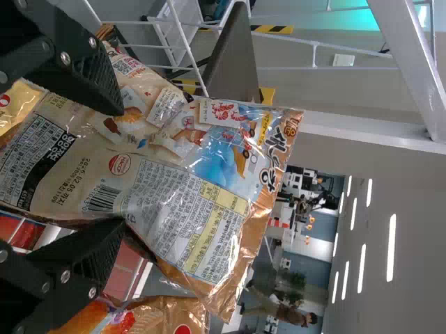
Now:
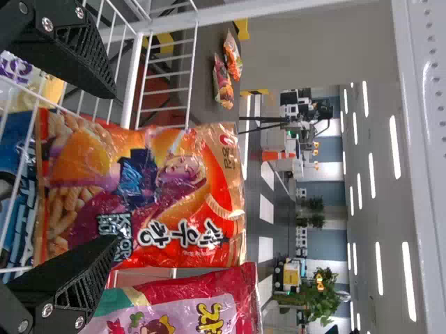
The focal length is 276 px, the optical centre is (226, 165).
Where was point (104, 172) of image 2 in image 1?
out of view
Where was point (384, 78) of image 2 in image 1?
[398, 183]
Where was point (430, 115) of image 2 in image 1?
out of view
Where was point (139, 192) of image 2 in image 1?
out of view
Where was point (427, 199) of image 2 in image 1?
out of view
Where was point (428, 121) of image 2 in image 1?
out of view
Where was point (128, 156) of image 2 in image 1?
out of view
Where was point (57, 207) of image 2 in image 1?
out of view
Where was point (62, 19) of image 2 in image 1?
on the gripper
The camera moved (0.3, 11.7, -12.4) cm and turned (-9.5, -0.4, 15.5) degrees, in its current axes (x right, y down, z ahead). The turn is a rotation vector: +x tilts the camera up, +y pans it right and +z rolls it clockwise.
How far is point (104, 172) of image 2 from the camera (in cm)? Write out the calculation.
Same point in image 1: out of view, so can't triangulate
Depth by eye ≈ 26.3 cm
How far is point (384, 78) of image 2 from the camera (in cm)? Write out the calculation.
Same point in image 1: (398, 183)
Lens distortion: small
With the camera's turn undone = (398, 183) rotated by (9.5, 0.4, -15.5) degrees = (396, 90)
Shift in x = 396 - 384 = 12 px
Pixels from centre = 396 - 226 = 170 px
Depth = (focal length × move right - pixels from centre × move ahead) / shift = (276 × 0.3 - 170 × (-12.4)) / 12 = (82.8 - (-2108)) / 12 = 2190.8 / 12 = 182.6 cm
